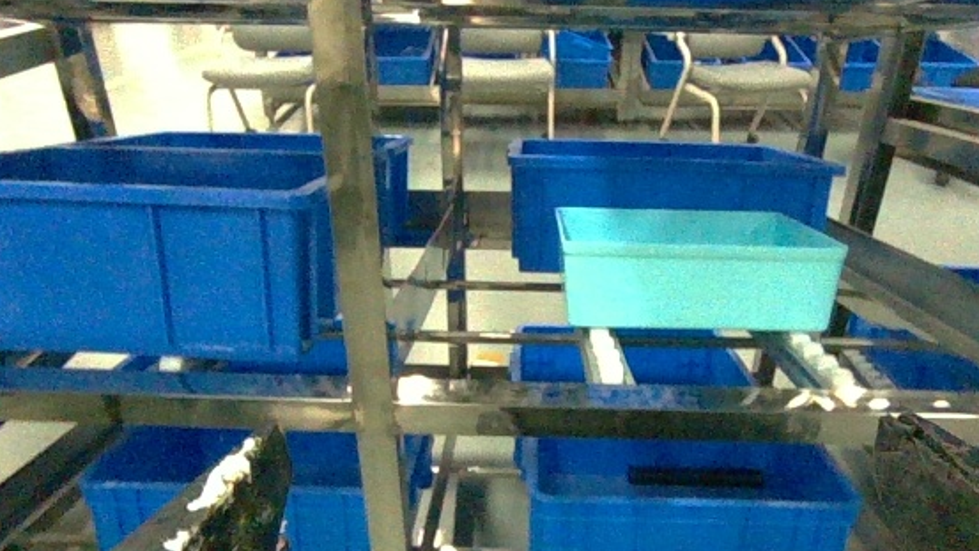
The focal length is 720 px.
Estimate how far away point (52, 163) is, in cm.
100.6
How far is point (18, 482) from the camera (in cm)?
115.8
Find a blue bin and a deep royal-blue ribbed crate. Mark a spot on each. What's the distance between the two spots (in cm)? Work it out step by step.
Blue bin: at (569, 172), depth ≈ 103.2 cm
Deep royal-blue ribbed crate: at (615, 543), depth ≈ 93.7 cm
Offset in the image plane ≈ 50.3 cm
Depth offset = 103.2 − 93.7 = 9.5 cm
Straight-line distance = √(offset in the image plane² + depth offset²) = √(50.3² + 9.5²) = 51.2 cm
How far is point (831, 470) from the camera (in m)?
0.999
